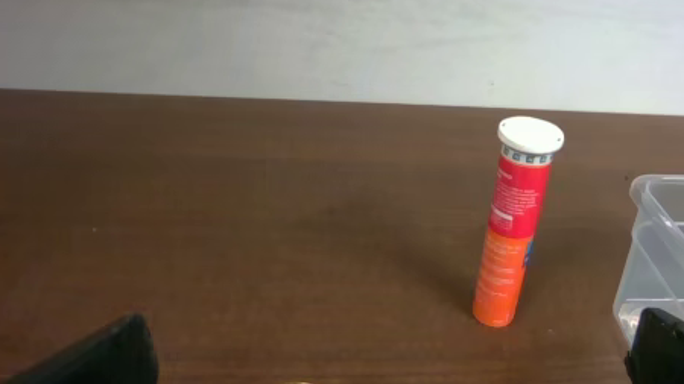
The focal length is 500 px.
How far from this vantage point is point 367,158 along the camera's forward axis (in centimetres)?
50.3

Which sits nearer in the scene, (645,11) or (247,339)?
(247,339)

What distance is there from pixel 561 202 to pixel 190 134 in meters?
0.39

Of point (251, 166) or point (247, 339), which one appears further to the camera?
point (251, 166)

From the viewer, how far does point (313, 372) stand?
0.29 metres

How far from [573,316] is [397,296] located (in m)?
0.12

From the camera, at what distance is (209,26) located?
59.2 cm

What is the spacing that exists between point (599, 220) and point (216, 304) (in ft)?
1.04

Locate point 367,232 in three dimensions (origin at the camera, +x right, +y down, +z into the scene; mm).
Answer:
(21, 33, 402)

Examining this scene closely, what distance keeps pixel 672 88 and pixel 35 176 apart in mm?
714

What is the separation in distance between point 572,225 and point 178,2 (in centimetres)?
49.0

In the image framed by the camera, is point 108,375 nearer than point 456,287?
Yes

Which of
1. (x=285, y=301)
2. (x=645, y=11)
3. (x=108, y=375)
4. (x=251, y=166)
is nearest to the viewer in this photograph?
(x=108, y=375)

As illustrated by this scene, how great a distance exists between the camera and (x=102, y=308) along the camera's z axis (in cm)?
34.2

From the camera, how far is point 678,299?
237mm

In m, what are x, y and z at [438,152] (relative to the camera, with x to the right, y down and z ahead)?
(0.103, -0.042, 0.514)

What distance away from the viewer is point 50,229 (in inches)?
16.31

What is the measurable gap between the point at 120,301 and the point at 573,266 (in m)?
0.32

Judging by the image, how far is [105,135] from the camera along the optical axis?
21.64 inches

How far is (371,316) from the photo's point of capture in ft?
1.07

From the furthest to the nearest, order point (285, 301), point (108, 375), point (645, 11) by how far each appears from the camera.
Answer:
point (645, 11) → point (285, 301) → point (108, 375)

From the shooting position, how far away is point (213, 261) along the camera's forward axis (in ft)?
1.24

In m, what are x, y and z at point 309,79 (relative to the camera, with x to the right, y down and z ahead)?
(-0.039, -0.140, 0.616)
